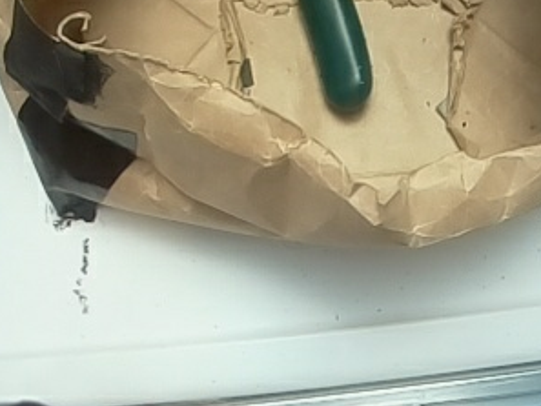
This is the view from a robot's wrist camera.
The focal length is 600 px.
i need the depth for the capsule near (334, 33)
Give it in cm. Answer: Approximately 29 cm
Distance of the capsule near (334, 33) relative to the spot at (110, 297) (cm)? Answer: Approximately 17 cm
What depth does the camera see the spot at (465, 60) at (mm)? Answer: Approximately 296 mm
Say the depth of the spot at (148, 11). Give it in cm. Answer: Approximately 31 cm
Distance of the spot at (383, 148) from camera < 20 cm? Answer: No
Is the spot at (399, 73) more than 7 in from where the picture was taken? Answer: Yes
